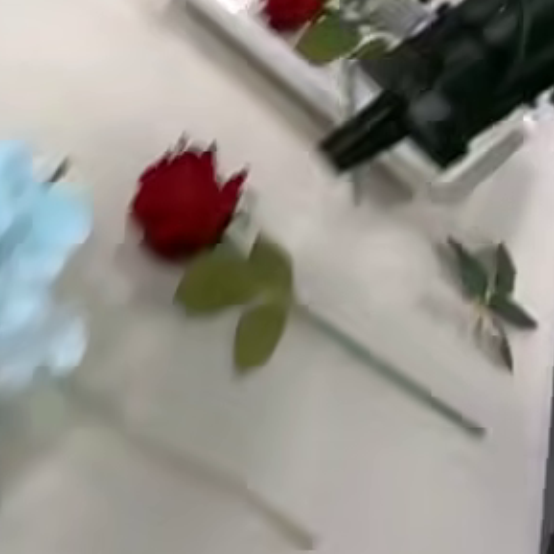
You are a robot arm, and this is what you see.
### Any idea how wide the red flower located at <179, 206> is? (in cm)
approximately 6 cm

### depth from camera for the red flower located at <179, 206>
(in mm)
approximately 490 mm

